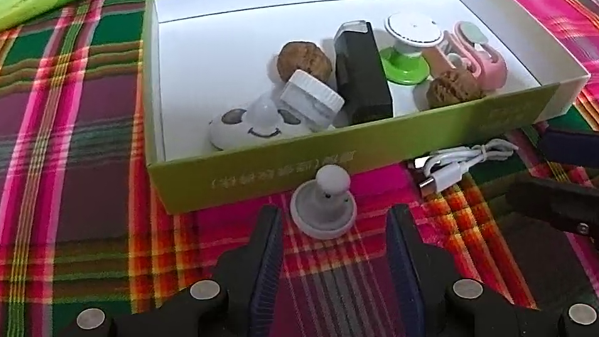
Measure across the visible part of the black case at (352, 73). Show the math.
True size ≈ 2.4 cm
Edges: (335, 77), (382, 67)
Size in the image = sqrt((382 - 335)^2 + (77 - 67)^2) = 48 px
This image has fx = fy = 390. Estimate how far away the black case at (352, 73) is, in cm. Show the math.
Distance from the camera = focal length * true size / size in the image = 390 * 2.4 / 48 = 19.5 cm
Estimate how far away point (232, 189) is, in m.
0.148
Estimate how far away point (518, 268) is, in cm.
14.9
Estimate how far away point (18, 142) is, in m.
0.159
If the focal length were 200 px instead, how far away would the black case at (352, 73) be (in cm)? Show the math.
Distance from the camera = focal length * true size / size in the image = 200 * 2.4 / 48 = 10.0 cm
